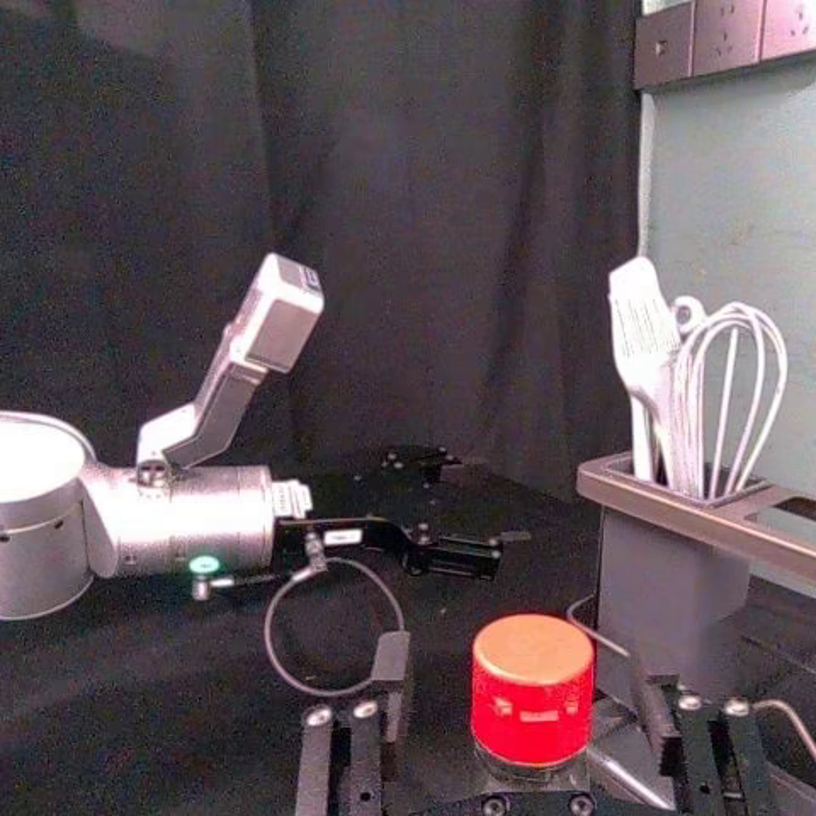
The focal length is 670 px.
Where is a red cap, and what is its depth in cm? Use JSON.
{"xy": [531, 658], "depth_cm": 15.4}
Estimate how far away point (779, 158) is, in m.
0.79
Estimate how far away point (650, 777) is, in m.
0.33
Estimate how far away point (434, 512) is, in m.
0.40
